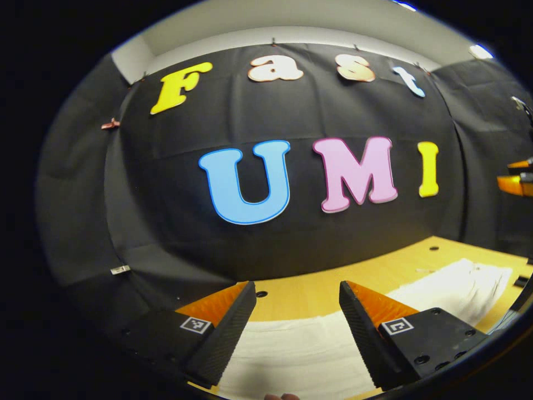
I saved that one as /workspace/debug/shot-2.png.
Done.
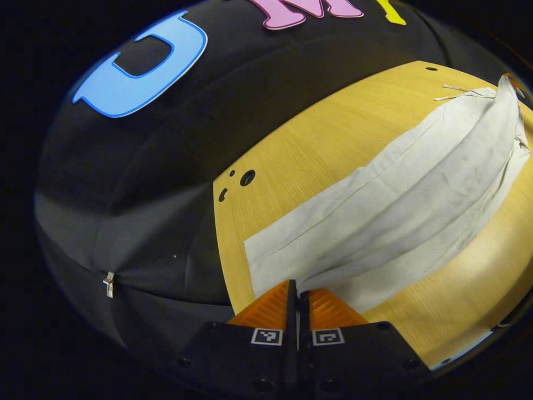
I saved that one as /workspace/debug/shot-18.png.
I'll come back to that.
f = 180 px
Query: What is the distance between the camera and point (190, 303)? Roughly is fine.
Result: I'd say 51 cm.
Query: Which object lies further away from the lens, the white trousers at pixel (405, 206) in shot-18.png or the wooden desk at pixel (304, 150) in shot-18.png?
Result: I'd go with the wooden desk.
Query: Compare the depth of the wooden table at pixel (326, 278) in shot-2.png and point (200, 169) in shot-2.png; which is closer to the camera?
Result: Point (200, 169) in shot-2.png is in front.
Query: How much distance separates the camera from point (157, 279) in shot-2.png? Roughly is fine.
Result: Close to 64 cm.
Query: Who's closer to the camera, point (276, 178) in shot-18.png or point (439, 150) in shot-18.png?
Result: That would be point (439, 150) in shot-18.png.
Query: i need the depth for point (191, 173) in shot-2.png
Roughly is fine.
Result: Its depth is about 58 cm.
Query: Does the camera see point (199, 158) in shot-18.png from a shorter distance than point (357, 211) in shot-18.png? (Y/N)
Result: N
